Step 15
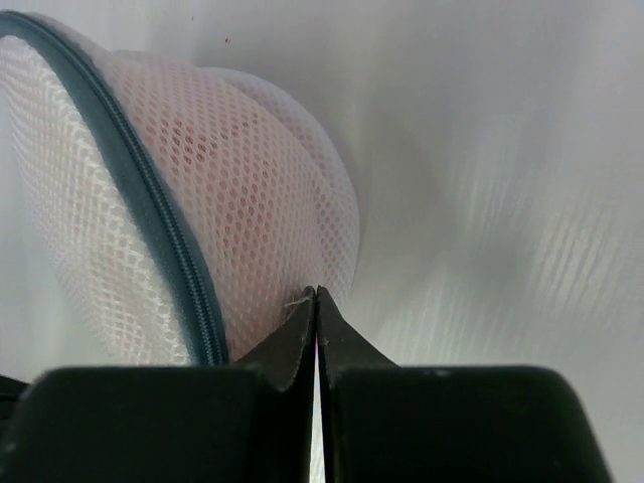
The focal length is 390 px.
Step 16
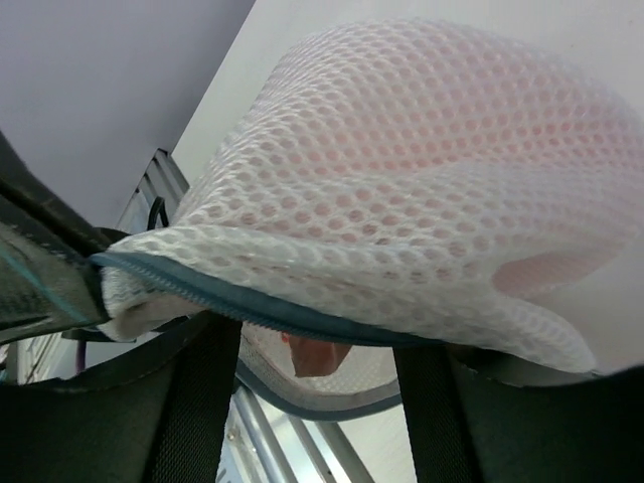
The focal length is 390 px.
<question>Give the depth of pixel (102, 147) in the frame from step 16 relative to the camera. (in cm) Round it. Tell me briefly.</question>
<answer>The depth is 57cm.</answer>
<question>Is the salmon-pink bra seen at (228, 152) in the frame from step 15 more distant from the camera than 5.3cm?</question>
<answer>yes</answer>
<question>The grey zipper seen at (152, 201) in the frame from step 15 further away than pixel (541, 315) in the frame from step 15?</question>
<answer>no</answer>
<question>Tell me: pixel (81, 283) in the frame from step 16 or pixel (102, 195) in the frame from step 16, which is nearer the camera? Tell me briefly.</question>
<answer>Pixel (81, 283) in the frame from step 16 is in front.</answer>
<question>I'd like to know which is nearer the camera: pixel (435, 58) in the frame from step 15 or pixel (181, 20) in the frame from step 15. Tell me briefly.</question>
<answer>Pixel (435, 58) in the frame from step 15 is nearer the lens.</answer>
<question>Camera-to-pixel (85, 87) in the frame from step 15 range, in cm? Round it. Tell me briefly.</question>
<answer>Looks like 10cm.</answer>
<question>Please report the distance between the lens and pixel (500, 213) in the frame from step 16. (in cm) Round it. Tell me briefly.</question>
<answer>It's about 8cm away.</answer>
